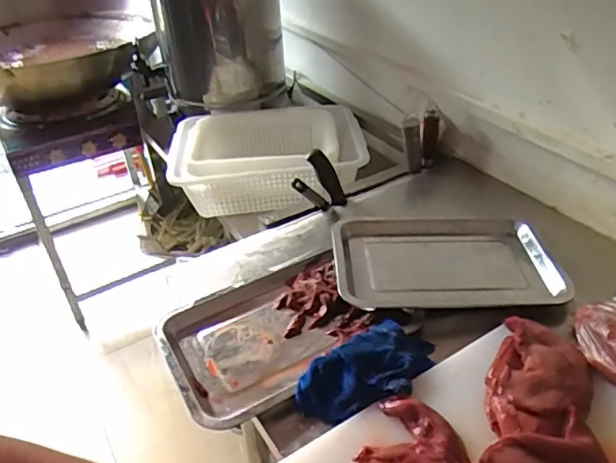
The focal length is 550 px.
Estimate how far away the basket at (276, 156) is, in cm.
113.8
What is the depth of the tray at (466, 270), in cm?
78.3
